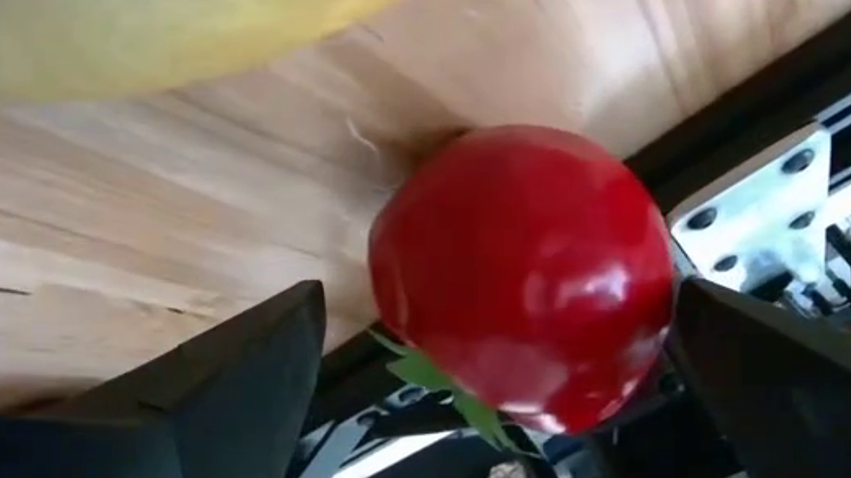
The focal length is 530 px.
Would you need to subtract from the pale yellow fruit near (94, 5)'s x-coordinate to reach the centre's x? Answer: no
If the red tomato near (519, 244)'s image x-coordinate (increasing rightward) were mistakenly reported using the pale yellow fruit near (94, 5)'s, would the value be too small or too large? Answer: too small
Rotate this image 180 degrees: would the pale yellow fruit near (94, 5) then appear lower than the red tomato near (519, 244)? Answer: yes
